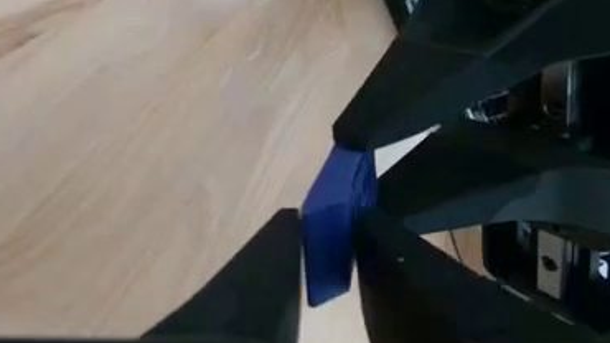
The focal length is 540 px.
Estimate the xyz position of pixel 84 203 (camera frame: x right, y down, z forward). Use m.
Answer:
(-0.081, 0.012, 0.194)

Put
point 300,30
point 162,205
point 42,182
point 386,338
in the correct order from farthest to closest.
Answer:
point 300,30, point 162,205, point 42,182, point 386,338

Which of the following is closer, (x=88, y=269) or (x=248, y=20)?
(x=88, y=269)

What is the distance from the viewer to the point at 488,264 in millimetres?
221

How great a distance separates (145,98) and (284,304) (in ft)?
0.61

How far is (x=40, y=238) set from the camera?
0.18 m

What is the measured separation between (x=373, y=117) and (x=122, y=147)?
0.434ft

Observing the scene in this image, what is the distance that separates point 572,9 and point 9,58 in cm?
17.4

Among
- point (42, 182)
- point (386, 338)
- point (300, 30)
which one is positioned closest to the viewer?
point (386, 338)

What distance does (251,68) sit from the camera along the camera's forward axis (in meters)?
0.32

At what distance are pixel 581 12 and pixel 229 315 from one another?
108 millimetres

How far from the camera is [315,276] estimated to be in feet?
0.33

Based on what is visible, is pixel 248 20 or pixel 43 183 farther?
pixel 248 20

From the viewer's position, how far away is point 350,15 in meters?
0.49

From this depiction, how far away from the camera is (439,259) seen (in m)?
0.08

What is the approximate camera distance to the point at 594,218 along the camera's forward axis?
15.0 centimetres

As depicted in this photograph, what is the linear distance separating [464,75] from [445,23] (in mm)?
23

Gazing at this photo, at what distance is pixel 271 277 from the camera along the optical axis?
7.4 cm

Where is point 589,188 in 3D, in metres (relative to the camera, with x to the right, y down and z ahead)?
(0.075, 0.004, 0.146)

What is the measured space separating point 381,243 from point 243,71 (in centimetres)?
23.4

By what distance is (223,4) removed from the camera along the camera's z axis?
1.003ft

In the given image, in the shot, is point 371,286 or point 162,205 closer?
point 371,286

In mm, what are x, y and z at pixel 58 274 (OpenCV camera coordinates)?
(-84, 35, 179)
